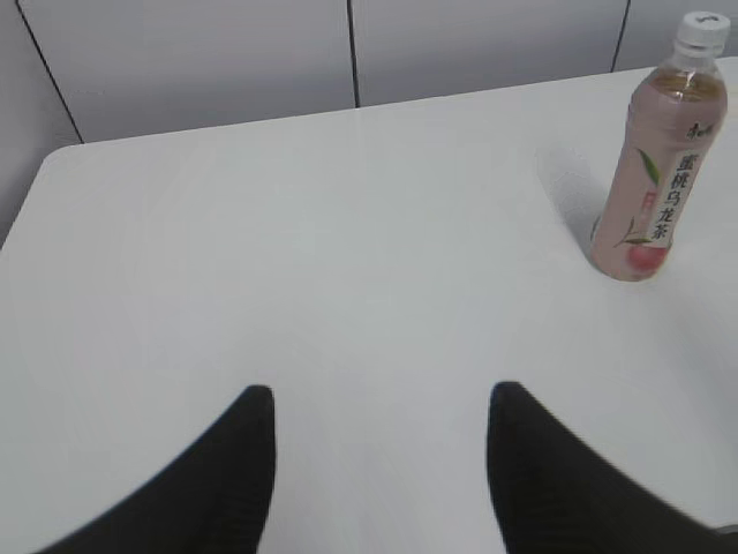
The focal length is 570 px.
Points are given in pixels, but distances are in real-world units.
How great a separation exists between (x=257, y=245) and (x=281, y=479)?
0.240 meters

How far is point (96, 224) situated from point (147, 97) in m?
0.265

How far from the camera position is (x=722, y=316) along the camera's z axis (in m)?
0.450

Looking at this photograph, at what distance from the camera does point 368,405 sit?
41.1cm

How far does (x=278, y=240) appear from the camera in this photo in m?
0.550

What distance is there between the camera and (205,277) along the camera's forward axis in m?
0.520

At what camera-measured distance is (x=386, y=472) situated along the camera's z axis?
1.226 feet

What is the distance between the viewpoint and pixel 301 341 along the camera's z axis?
45.8 centimetres

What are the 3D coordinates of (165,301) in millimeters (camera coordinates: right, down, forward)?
(-179, 38, 500)

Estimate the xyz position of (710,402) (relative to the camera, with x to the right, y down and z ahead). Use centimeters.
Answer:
(23.7, 10.0, 39.7)

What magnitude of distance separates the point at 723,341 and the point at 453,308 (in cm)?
20.3

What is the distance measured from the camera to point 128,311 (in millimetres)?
495

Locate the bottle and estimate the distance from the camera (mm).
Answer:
(656, 186), 425 mm

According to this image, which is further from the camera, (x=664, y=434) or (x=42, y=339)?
(x=42, y=339)

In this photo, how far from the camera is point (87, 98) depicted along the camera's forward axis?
2.517 ft

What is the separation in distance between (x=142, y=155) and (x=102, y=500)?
1.395ft

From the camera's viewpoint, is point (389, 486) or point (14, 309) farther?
point (14, 309)

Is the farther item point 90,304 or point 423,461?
point 90,304
